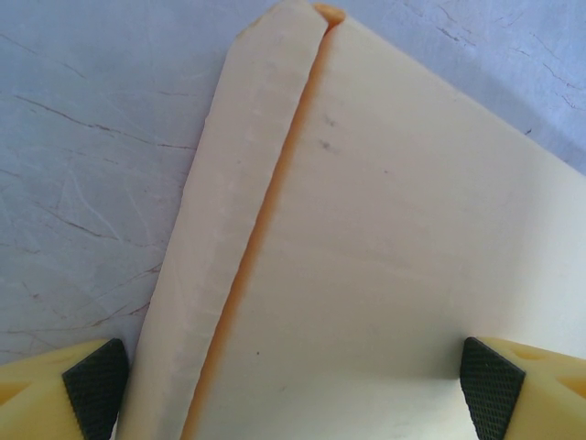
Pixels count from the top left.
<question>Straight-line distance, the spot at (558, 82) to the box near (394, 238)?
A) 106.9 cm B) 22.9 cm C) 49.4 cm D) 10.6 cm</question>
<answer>D</answer>
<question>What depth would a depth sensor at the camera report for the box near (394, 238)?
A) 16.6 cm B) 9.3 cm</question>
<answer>B</answer>
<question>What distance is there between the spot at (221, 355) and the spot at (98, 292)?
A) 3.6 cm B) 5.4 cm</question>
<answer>A</answer>
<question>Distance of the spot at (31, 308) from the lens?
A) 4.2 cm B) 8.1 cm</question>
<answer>B</answer>
